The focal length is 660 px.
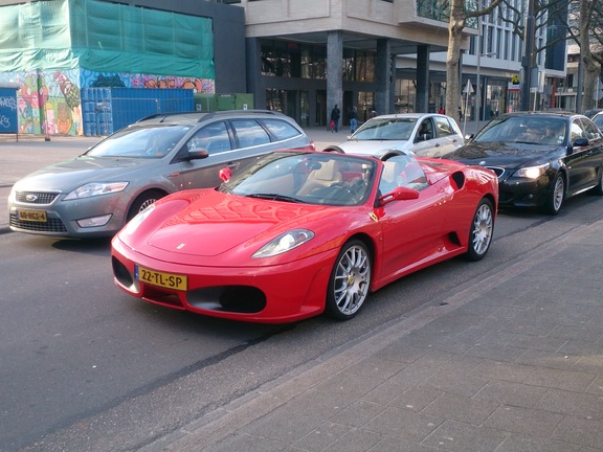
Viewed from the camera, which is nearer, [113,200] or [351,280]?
[351,280]

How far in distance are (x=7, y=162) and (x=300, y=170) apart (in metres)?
14.2

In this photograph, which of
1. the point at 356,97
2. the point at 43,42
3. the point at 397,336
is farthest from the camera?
the point at 356,97

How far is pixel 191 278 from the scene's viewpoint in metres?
4.79

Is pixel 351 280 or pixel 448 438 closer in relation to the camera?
pixel 448 438

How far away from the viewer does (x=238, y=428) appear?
3.47m

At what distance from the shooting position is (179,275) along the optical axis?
15.9ft

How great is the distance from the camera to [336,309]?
5227 mm

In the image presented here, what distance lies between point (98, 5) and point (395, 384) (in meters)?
32.7

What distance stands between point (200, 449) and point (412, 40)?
1738 inches

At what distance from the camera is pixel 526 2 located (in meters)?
43.4

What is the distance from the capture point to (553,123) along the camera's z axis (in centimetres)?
1171

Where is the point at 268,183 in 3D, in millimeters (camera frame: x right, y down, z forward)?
(-309, -397, 6172)

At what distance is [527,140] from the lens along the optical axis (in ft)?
38.1

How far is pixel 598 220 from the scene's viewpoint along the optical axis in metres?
10.3

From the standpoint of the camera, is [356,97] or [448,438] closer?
[448,438]

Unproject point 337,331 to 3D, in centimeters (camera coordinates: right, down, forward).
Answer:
(28, 83, 518)

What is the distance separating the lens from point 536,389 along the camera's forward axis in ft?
12.7

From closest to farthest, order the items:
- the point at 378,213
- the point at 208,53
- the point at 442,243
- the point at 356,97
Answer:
the point at 378,213
the point at 442,243
the point at 208,53
the point at 356,97

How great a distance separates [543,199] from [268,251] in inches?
271

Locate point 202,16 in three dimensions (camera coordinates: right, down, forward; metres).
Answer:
(-5.77, -12.24, 38.41)

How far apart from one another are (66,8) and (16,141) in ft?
27.1

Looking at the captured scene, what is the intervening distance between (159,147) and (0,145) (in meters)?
18.3
